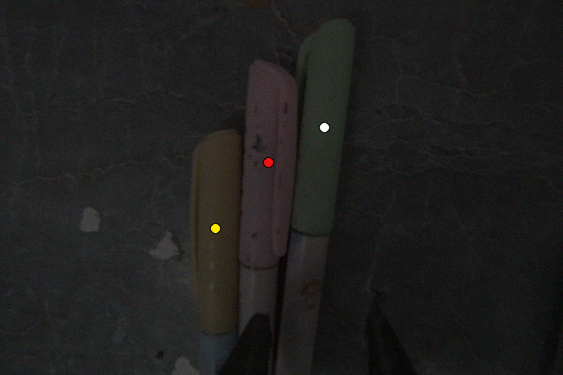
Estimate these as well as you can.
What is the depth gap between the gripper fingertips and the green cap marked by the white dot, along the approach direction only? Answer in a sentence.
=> Only counting the approach direction, the green cap marked by the white dot is forward of the fingertip plane by 1.0in.
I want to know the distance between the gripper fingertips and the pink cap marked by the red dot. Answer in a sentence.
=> From the fingertips, the distance to the pink cap marked by the red dot comes to 1.9in.
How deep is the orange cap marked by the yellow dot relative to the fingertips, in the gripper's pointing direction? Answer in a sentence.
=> Ignoring sideways offset, the orange cap marked by the yellow dot is ahead of the fingertips along the tool axis by 0.7in.
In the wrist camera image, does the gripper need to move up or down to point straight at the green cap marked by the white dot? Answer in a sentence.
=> For the fingers to point right at the green cap marked by the white dot, the wrist-cam view says move up.
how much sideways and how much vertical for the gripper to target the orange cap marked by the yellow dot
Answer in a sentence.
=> For the TCP to aim directly at the orange cap marked by the yellow dot, the required in-plane correction is 1.1in to the left and 0.8in up.
